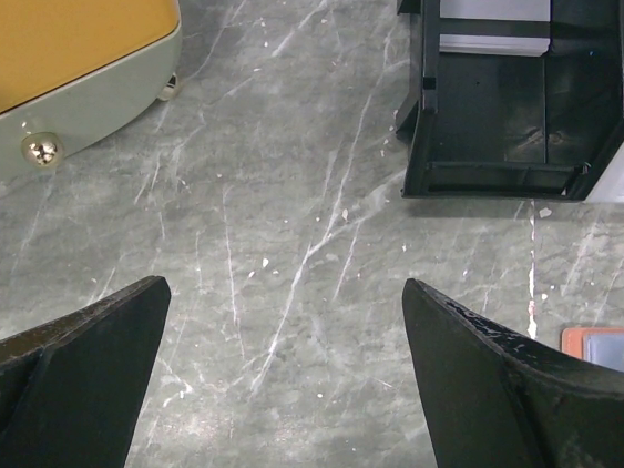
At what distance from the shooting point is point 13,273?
1.028 ft

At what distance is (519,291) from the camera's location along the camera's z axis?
31.3cm

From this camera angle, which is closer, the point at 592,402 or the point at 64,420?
the point at 592,402

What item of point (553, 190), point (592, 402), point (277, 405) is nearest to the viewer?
point (592, 402)

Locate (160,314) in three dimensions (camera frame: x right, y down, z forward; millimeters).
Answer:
(-50, 26, 140)

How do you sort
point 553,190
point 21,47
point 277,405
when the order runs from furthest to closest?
1. point 277,405
2. point 553,190
3. point 21,47

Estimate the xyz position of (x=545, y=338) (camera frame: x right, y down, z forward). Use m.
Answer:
(0.167, 0.075, 0.311)

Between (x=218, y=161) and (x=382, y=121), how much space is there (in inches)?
4.89

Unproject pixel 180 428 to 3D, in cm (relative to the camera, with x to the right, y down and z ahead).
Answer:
(-9.5, 14.0, 30.7)

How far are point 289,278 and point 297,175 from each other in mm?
75

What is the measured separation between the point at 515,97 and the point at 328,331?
21.9cm

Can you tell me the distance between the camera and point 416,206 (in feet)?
1.039

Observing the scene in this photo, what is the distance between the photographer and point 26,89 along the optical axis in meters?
0.212

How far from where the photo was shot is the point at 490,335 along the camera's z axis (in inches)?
3.75

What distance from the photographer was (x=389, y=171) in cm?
31.8

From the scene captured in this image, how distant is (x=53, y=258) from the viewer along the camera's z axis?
1.030 ft

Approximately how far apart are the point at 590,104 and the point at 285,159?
0.655 ft

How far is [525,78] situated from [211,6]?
0.241 meters

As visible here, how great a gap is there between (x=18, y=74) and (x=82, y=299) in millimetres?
169

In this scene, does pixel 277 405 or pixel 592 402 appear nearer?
pixel 592 402

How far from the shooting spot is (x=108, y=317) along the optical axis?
0.334ft

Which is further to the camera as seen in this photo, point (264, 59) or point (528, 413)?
point (264, 59)

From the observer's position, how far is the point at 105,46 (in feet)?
0.690
